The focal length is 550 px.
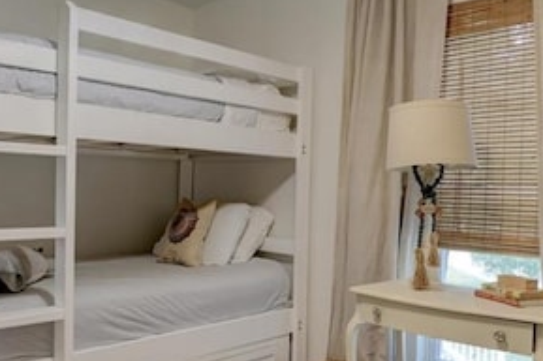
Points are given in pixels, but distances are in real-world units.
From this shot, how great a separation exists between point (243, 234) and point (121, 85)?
119cm

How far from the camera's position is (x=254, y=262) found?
3.05 metres

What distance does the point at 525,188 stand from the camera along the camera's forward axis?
235 centimetres

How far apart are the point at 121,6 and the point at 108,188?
1139 mm

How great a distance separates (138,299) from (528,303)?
152 centimetres

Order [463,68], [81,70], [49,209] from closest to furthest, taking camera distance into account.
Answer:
[81,70] < [463,68] < [49,209]

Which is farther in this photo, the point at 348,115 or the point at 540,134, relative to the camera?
the point at 348,115

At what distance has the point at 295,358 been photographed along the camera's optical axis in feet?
9.83

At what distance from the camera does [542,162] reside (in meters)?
2.19

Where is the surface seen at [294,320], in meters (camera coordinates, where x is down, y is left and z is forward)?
(0.77, -0.12, 3.00)

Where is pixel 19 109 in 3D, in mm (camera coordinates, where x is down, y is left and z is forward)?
(-248, 896, 1992)

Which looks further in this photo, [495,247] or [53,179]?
[53,179]

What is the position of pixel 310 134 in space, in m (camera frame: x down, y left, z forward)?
(-0.25, -0.22, 3.09)

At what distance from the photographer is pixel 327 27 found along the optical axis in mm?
3086

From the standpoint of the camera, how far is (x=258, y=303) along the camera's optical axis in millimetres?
2841

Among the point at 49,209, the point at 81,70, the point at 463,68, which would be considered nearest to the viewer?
the point at 81,70

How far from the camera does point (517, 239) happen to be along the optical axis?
2.35 meters

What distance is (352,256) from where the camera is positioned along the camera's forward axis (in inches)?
109

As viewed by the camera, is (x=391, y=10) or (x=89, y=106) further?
(x=391, y=10)

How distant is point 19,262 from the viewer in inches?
91.1

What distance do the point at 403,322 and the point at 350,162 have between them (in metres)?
0.97

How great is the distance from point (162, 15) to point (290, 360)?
2356mm

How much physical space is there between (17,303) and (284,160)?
5.45 feet
